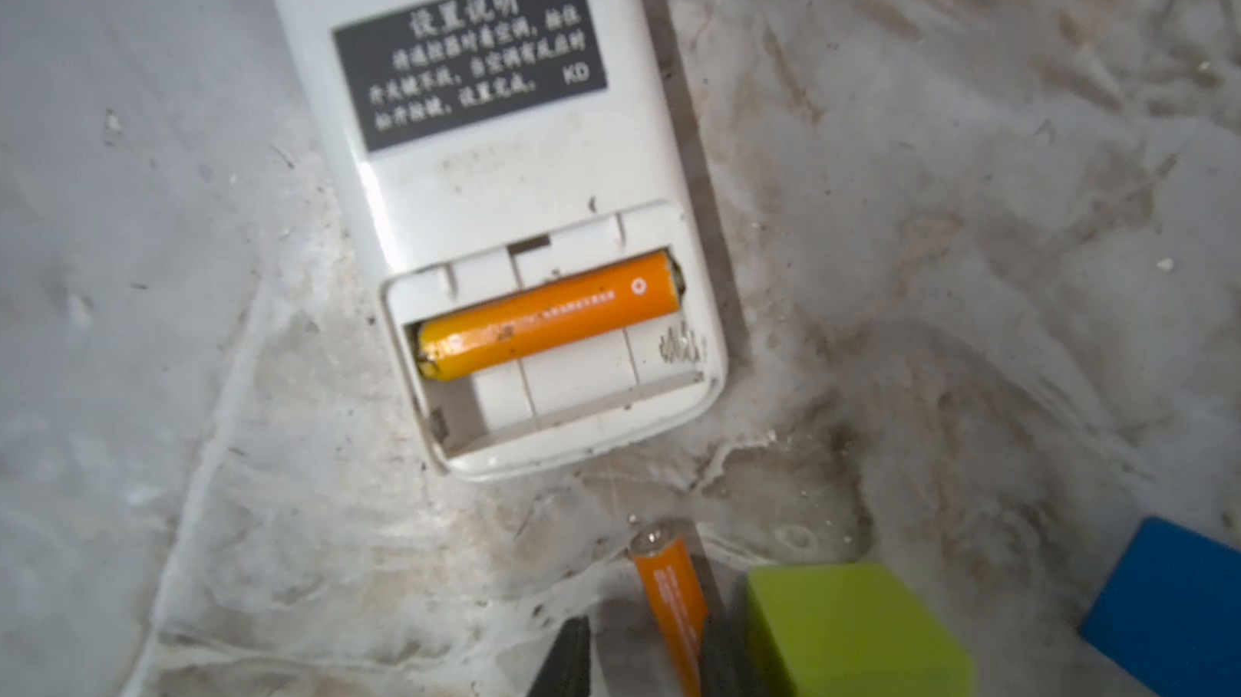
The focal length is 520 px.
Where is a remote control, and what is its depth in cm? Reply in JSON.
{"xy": [480, 158], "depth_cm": 7.7}
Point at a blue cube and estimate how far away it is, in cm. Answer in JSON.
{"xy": [1236, 660], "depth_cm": 8.9}
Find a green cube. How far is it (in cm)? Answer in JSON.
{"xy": [855, 691], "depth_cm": 7.8}
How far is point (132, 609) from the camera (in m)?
0.100
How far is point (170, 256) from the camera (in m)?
0.094
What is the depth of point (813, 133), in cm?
9.9
